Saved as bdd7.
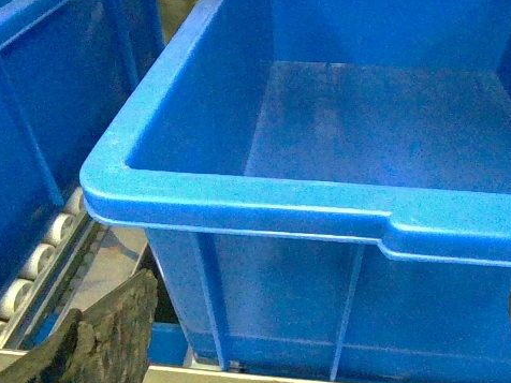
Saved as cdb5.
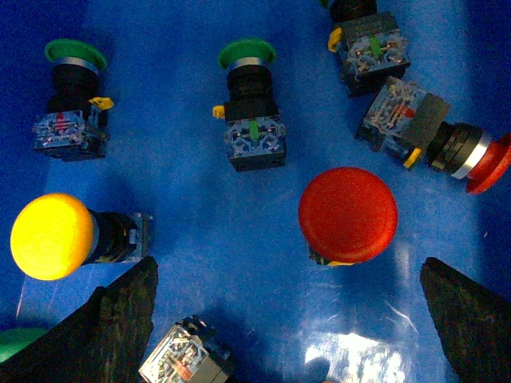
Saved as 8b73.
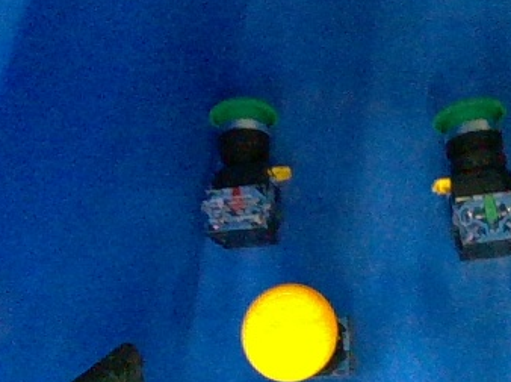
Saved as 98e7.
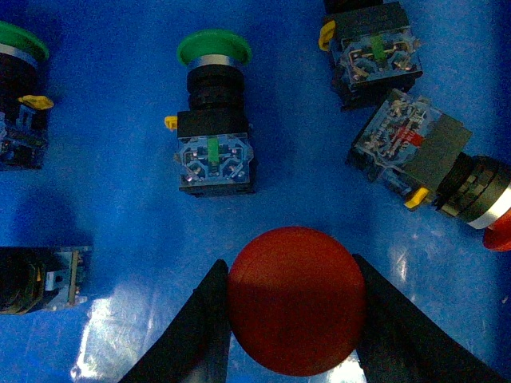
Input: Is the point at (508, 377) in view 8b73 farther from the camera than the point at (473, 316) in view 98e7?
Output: yep
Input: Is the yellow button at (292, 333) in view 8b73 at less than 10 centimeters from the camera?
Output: nope
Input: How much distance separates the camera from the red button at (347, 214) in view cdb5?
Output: ~11.6 centimeters
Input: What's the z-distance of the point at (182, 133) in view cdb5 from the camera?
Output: ~21.7 centimeters
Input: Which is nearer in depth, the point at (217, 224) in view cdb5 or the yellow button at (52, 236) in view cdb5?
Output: the yellow button at (52, 236) in view cdb5
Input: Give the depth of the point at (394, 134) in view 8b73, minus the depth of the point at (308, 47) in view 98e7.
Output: 15.1 centimeters
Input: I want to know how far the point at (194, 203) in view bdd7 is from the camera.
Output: ~14.5 centimeters
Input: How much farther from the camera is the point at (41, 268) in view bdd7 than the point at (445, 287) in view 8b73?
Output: 8.4 centimeters
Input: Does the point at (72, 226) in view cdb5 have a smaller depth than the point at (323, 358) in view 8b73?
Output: yep
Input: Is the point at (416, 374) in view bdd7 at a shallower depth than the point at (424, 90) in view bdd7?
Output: yep
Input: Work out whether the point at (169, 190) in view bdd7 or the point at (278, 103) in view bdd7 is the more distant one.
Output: the point at (278, 103) in view bdd7
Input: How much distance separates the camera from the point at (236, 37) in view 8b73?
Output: ~38.2 centimeters
